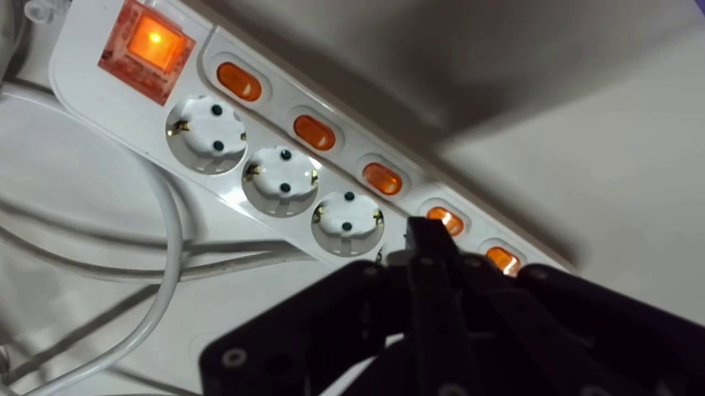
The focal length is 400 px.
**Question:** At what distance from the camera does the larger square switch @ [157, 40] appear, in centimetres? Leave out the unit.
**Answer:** 18.1

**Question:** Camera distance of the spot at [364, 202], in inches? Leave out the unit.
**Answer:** 8.9

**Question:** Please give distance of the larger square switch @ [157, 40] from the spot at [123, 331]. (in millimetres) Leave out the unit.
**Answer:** 214

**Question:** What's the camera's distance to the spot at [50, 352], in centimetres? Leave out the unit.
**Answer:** 30.0

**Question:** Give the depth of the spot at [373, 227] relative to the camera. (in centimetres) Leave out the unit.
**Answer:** 23.3

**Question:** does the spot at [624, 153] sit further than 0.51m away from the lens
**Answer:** no

